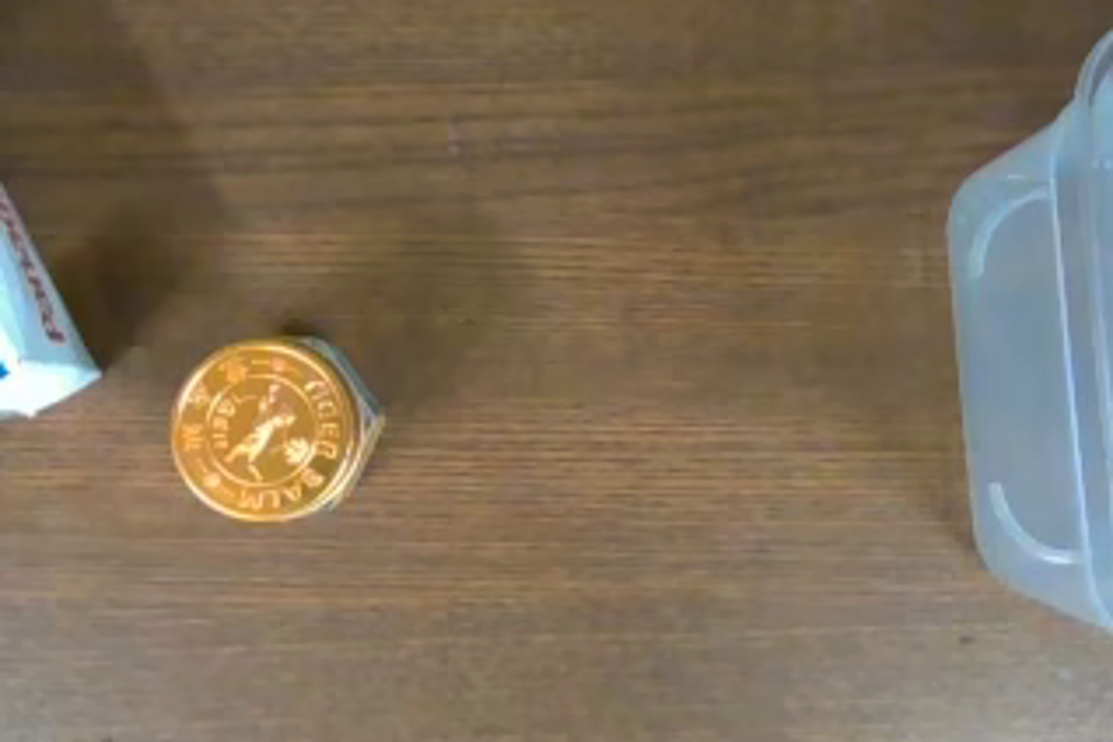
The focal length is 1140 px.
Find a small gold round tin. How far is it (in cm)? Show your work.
Pixel: (274, 414)
Edge pixels: (278, 341), (278, 519)
Span in pixels = 519 - 341 = 178 px
Actual span ≈ 3.7 cm
Distance = focal length × actual span / span in pixels = 1140 × 3.7 / 178 = 23.7 cm
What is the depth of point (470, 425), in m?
0.293
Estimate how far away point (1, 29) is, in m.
0.292
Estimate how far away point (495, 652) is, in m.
0.291
